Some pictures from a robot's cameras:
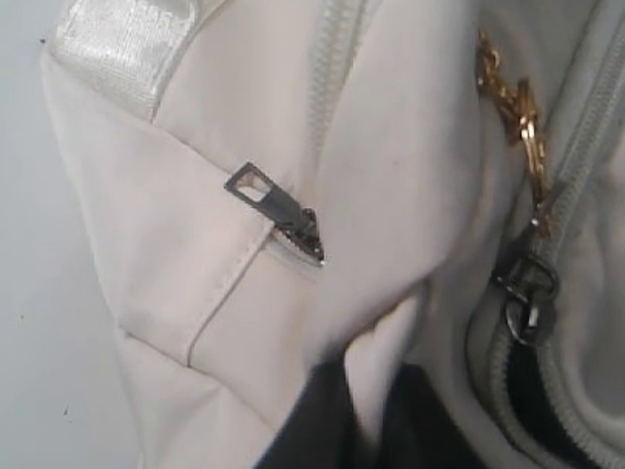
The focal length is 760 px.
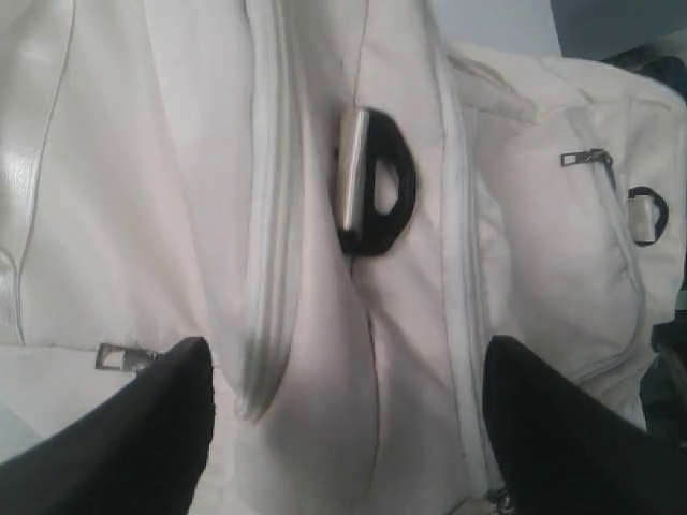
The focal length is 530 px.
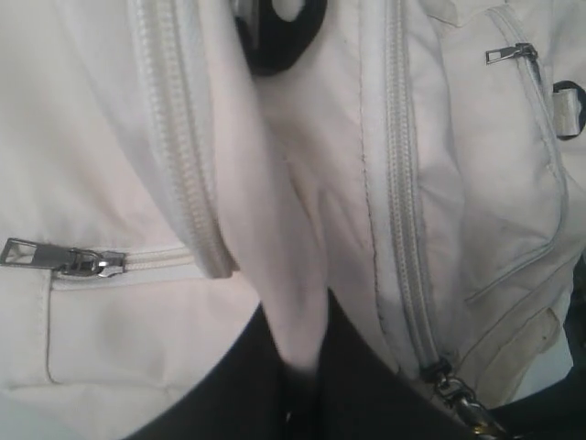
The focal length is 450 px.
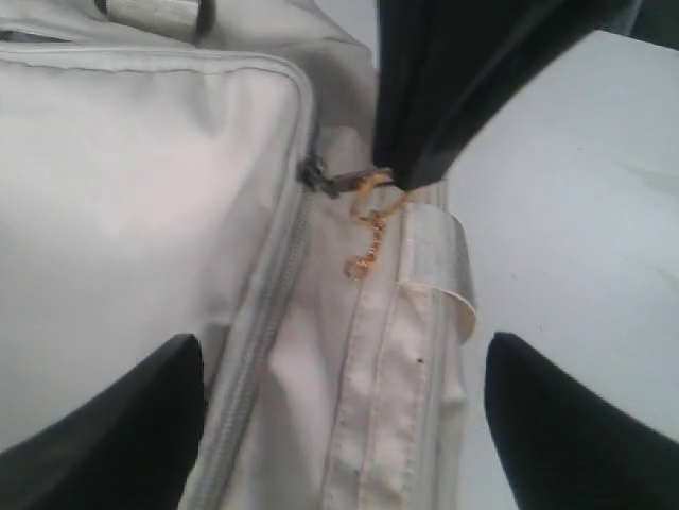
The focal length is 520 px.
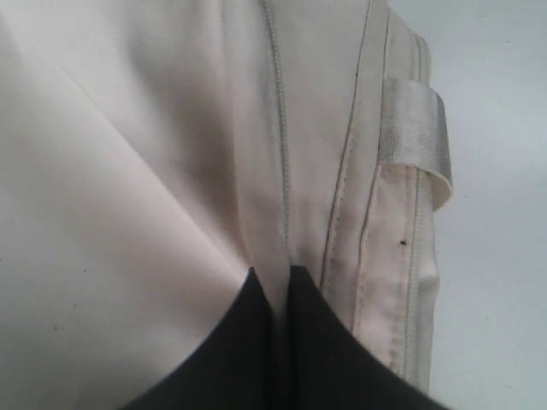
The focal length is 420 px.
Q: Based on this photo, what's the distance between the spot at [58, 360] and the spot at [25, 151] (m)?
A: 0.111 m
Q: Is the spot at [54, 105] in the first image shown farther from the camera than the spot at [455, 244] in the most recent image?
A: no
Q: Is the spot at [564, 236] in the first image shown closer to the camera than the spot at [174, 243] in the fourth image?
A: yes
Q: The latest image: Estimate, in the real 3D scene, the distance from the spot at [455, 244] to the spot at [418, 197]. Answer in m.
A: 0.188 m
